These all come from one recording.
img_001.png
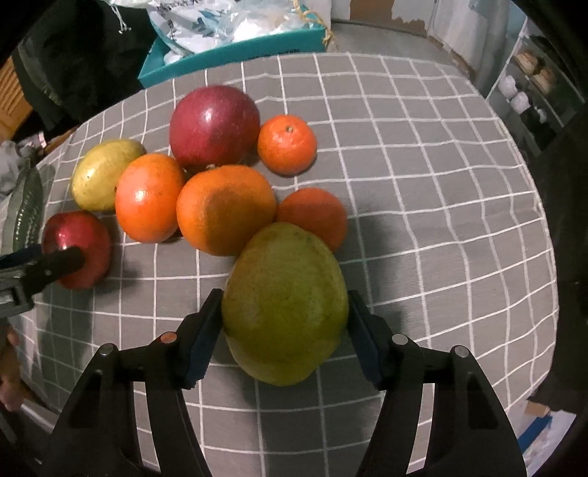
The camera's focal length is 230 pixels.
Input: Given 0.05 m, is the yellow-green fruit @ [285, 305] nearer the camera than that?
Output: no
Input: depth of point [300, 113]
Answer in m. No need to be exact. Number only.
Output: 0.19
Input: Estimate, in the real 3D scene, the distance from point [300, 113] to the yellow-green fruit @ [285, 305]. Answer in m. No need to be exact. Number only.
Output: 0.18
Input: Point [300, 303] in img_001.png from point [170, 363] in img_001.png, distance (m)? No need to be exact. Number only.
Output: 0.05
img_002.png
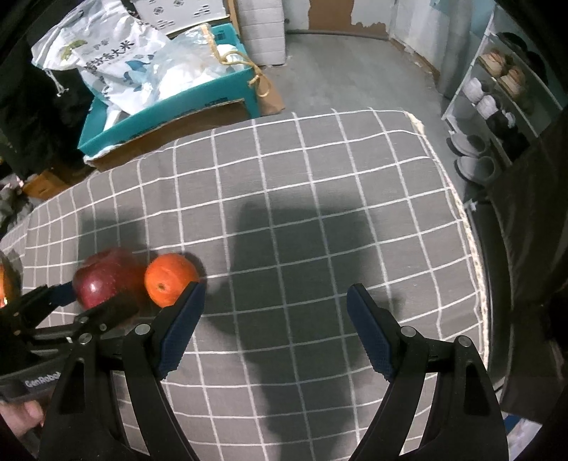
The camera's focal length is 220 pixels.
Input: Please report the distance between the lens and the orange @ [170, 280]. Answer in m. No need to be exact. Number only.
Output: 0.14
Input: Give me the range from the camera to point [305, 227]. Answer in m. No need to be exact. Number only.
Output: 0.18
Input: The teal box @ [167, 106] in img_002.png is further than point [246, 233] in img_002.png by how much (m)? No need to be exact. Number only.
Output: 0.10
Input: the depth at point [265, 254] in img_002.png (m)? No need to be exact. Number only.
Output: 0.18
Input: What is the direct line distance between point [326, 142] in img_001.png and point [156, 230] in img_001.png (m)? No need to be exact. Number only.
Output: 0.15
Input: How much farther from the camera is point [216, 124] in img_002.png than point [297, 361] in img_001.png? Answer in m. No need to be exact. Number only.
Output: 0.27
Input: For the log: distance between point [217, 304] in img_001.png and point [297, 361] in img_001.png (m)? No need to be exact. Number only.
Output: 0.04
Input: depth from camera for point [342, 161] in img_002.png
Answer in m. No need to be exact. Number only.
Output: 0.18
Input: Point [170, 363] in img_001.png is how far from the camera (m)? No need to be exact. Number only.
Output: 0.06
